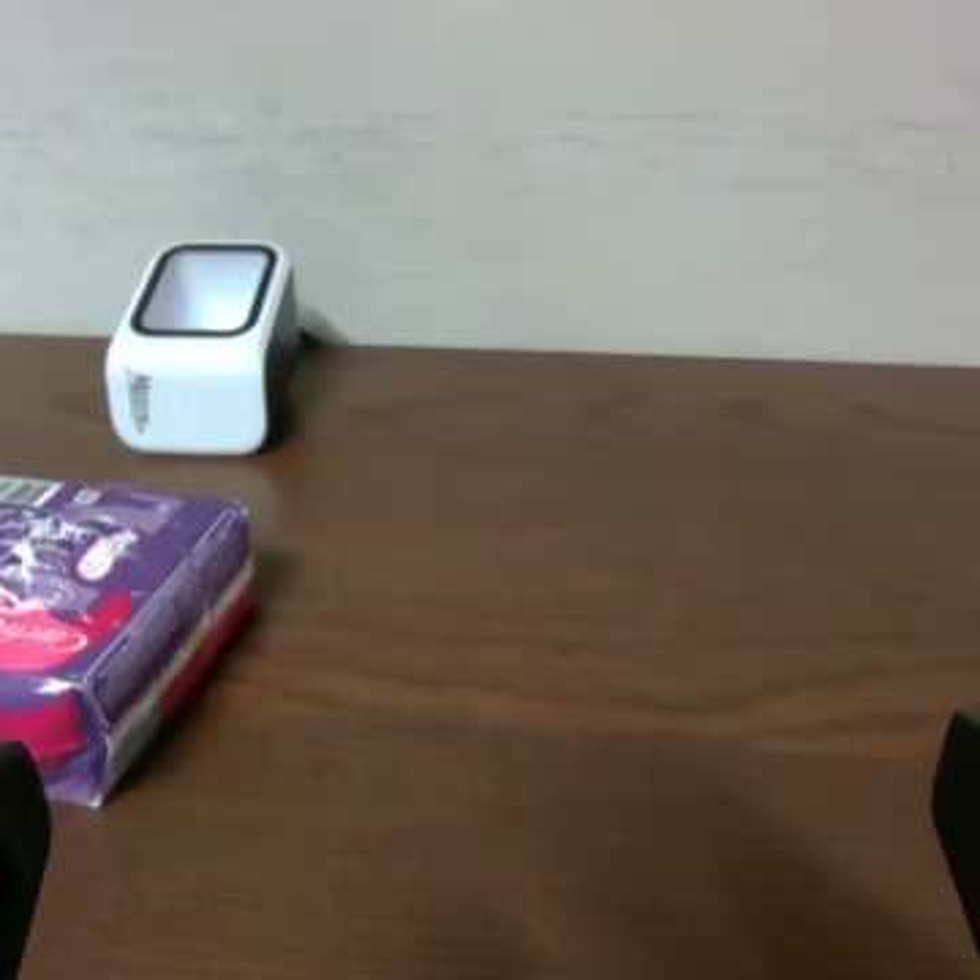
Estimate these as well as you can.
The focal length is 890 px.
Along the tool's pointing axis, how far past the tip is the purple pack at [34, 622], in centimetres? 16.5 cm.
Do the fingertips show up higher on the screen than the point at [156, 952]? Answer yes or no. Yes.
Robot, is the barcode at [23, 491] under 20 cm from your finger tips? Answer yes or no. No.
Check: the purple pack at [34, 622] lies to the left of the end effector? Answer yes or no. Yes.
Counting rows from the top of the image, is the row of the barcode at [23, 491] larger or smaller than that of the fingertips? Smaller.
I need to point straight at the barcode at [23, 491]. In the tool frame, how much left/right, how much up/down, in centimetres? Left 18.0 cm, then down 7.6 cm.
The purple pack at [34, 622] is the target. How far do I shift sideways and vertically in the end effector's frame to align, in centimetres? Left 14.1 cm, then down 8.5 cm.
